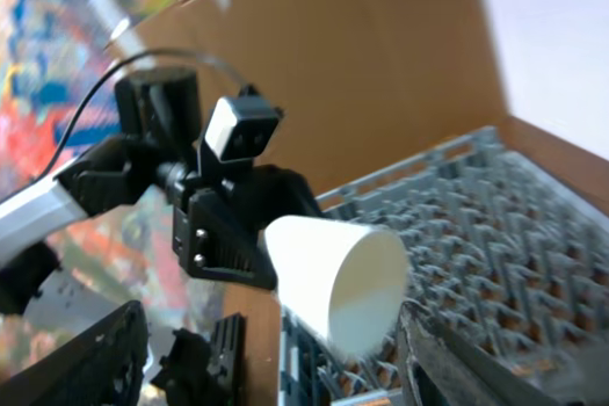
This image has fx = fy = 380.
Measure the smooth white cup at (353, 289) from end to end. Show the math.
Physical span ≈ 7.5 cm
Opposite edges: (278, 279), (403, 296)
Span in pixels = sqrt((403 - 278)^2 + (296 - 279)^2) = 126 px
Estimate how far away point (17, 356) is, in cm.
131.8
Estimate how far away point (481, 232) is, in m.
0.636
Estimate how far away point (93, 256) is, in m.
1.171
